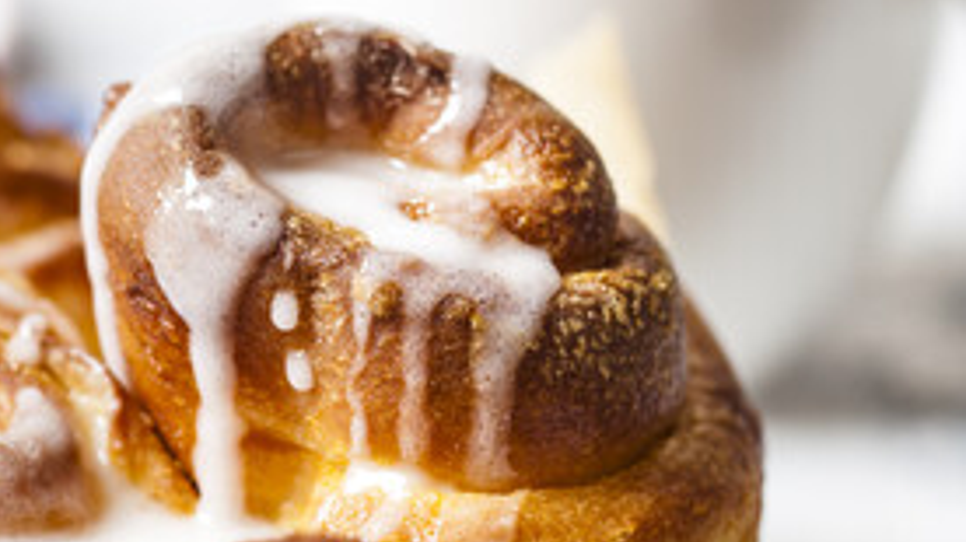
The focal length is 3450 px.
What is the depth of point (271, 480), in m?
0.375
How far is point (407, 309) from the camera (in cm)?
36.4
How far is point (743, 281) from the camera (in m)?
0.541
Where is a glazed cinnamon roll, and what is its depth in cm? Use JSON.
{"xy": [414, 312], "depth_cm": 36.4}
